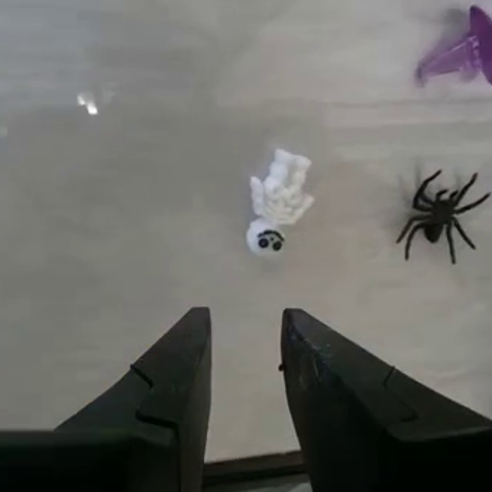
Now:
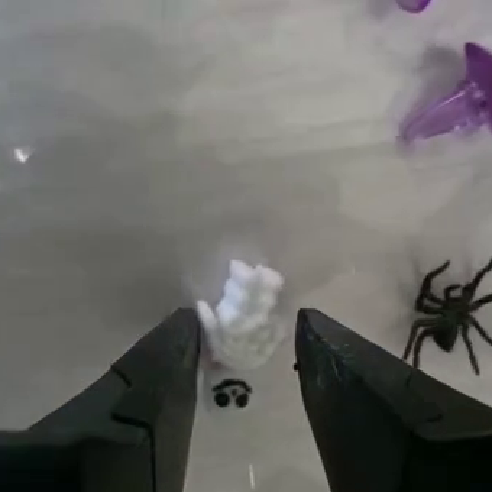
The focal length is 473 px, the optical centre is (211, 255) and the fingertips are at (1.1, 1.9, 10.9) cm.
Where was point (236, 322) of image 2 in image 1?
[277, 190]
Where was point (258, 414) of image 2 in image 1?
[286, 263]
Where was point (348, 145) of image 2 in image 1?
[373, 76]
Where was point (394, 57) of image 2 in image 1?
[417, 11]
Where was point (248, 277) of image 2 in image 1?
[287, 160]
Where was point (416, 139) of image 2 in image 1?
[427, 76]
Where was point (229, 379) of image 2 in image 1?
[268, 230]
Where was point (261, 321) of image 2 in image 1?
[294, 192]
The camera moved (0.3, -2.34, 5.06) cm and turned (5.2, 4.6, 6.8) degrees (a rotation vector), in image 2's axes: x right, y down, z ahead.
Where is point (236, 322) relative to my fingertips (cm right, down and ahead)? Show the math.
In image 1: (277, 190)
Lens distortion: small
Corrected for the turn = (277, 190) rotated by (-5.2, -4.6, -6.8) degrees = (233, 229)
Shift in y = 229 - 322 = -93 px
Pixels from centre = 229 - 255 = -26 px
Depth = (focal length * move down - pixels from centre * move ahead) / shift = (473 * (-2.34) - (-26) * 5.06) / (-93) = (-1106.82 - (-131.56)) / (-93) = -975.26 / (-93) = 10.5 cm
Right of the camera = (x - centre x) * depth / focal length = (236 - 211) * 10.5 / 473 = 0.6 cm
Down from the camera = (y - centre y) * depth / focal length = (322 - 255) * 10.5 / 473 = 1.5 cm
From the fingertips = (right, down, depth) - fingertips = (0.6, 1.5, 10.5) - (1.1, 1.9, 10.9) = (-0.5, -0.4, -0.4) cm
Between the fingers? yes
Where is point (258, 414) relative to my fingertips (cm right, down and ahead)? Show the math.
In image 1: (286, 263)
Lens distortion: small
Corrected for the turn = (286, 263) rotated by (-5.2, -4.6, -6.8) degrees = (251, 299)
Shift in y = 299 - 414 = -115 px
Pixels from centre = 299 - 255 = 44 px
Depth = (focal length * move down - pixels from centre * move ahead) / shift = (473 * (-2.34) - 44 * 5.06) / (-115) = (-1106.82 - 222.64) / (-115) = -1329.46 / (-115) = 11.6 cm
Right of the camera = (x - centre x) * depth / focal length = (258 - 211) * 11.6 / 473 = 1.2 cm
Down from the camera = (y - centre y) * depth / focal length = (414 - 255) * 11.6 / 473 = 3.9 cm
From the fingertips = (right, down, depth) - fingertips = (1.2, 3.9, 11.6) - (1.1, 1.9, 10.9) = (0.1, 2.0, 0.7) cm
Between the fingers? no
